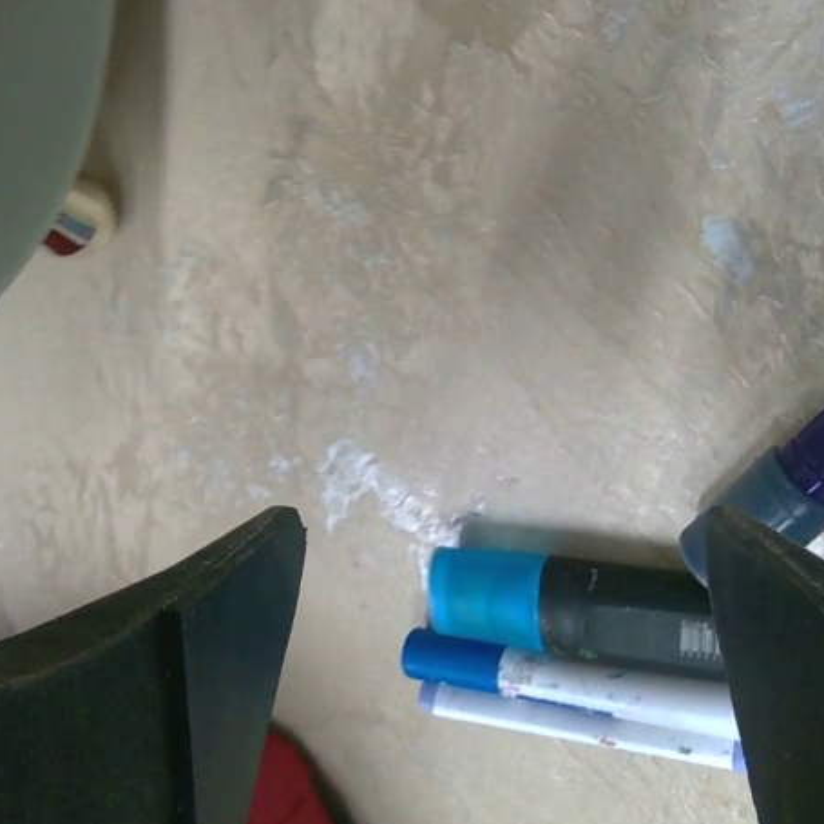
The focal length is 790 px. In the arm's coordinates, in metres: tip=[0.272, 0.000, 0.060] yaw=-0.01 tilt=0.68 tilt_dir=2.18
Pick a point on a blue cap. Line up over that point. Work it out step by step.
Blue cap: at (482, 580)
Where the gripper would land: (595, 436)
Error right in the picture ≈ -0.025 m
Error up in the picture ≈ -0.038 m
Picture right, in the arm's axes = (cos(yaw), sin(yaw)) = (cos(-0.01), sin(-0.01)) = (1.000, -0.010)
Picture up, in the arm's axes = (-sin(yaw), cos(yaw)) = (0.010, 1.000)
Move = error right × picture right + error up × picture up = -0.025 × (1.000, -0.010) + (-0.038) × (0.010, 1.000) = (-0.025, -0.038) m
Target = tip + move = (0.272, 0.000) + (-0.025, -0.038) = (0.247, -0.038) m
Length of the move = √((-0.025)² + (-0.038)²) = 0.045 m
Already lined up (within 0.02 m)? 0.045 ≥ 0.02, so no
